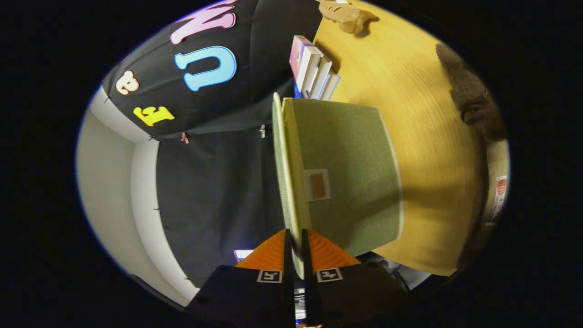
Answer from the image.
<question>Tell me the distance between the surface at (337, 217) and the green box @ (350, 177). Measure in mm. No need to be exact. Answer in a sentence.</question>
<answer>I'd say 54 mm.</answer>
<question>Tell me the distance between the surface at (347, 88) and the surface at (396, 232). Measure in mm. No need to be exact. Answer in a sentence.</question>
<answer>I'd say 373 mm.</answer>
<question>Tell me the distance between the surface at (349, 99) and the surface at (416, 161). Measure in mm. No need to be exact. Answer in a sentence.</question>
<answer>I'd say 239 mm.</answer>
